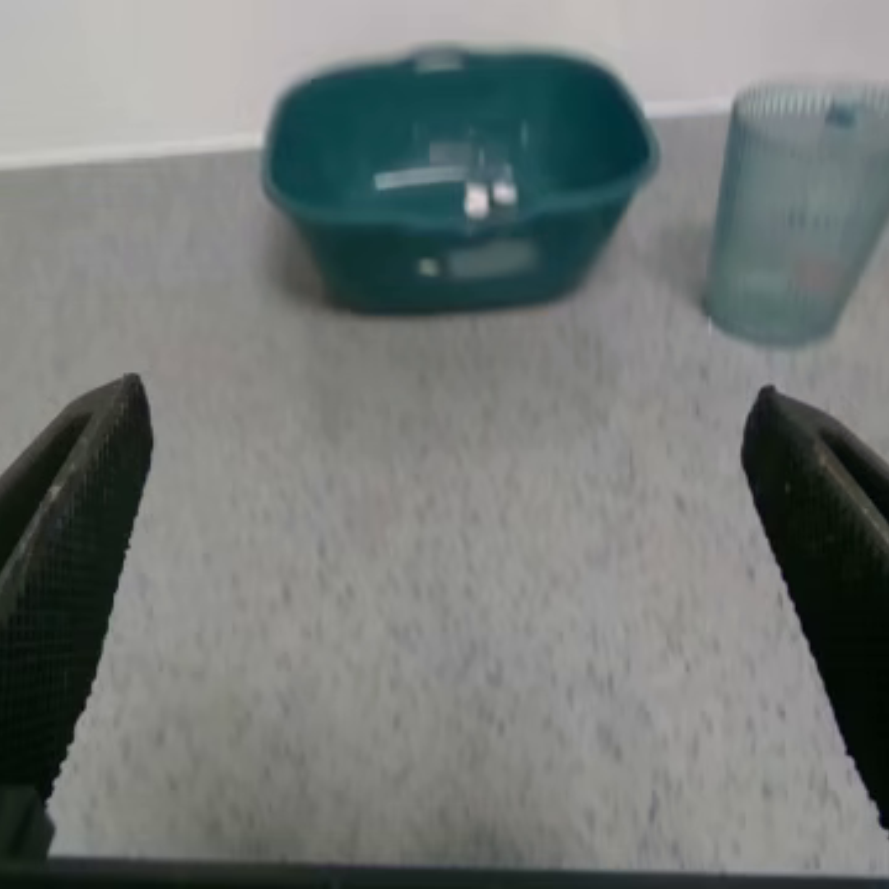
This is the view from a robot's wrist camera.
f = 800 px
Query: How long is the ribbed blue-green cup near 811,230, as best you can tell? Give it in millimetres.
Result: Around 132 mm, longest side.
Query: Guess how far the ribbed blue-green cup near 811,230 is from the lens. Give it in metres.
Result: Around 0.364 m.
